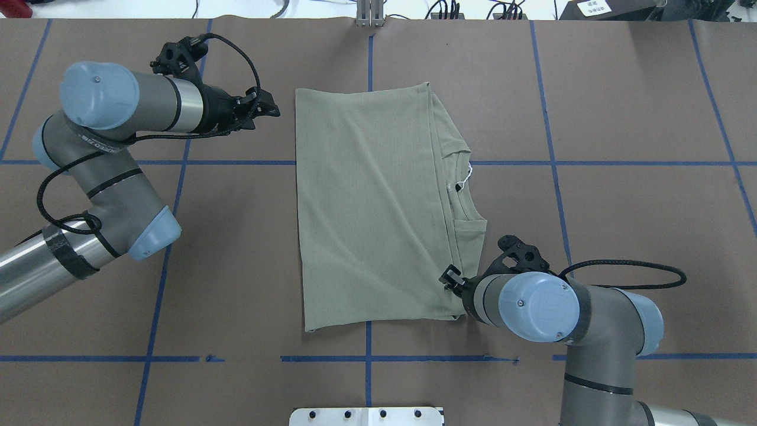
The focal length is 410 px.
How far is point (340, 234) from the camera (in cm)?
82.8
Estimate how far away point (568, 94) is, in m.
0.97
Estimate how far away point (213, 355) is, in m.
0.76
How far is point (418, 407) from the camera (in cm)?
72.2
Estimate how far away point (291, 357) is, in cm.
76.0
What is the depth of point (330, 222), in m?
0.84
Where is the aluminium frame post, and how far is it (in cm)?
(369, 13), 99.0 cm
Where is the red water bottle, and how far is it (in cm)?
(10, 9), 112.1 cm
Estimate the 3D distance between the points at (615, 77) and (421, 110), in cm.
47.5
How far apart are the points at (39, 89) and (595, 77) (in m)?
1.29
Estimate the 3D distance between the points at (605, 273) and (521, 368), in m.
0.26
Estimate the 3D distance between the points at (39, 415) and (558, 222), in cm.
101.9
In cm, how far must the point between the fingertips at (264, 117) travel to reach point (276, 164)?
14.5
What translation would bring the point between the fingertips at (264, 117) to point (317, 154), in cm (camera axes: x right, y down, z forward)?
7.9, 5.1, 12.2
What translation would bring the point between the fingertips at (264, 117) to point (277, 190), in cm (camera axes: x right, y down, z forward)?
-0.3, 13.1, 10.5
